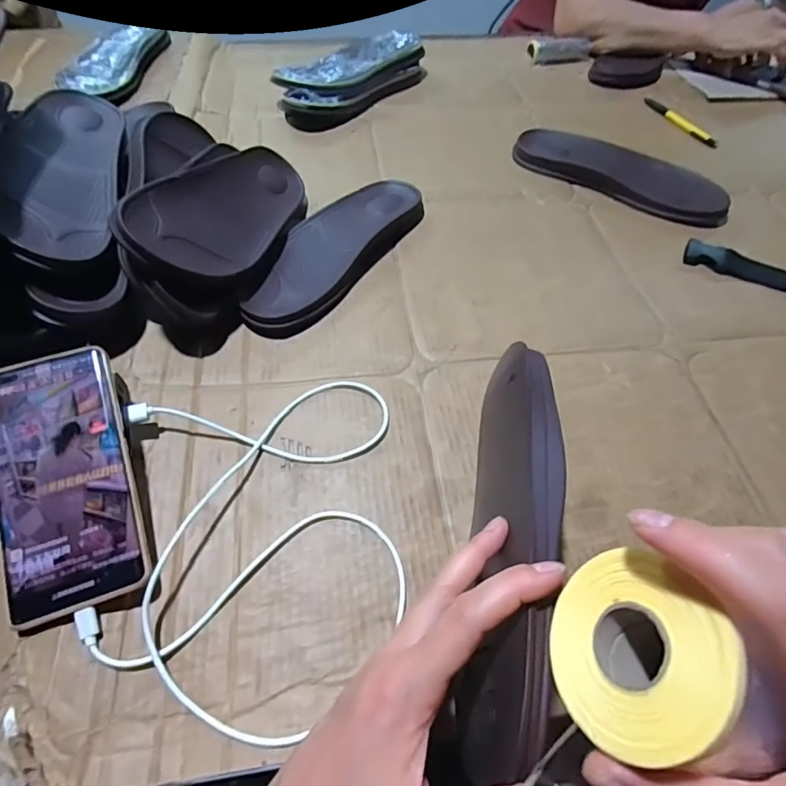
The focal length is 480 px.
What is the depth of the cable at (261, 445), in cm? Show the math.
Endpoints: (296, 397), (296, 744)
Physical size ≈ 22.9 cm
Size in pixels = 744 - 397 = 347 px
Depth = focal length · physical size / size in pixels = 480 · 22.9 / 347 = 31.7 cm
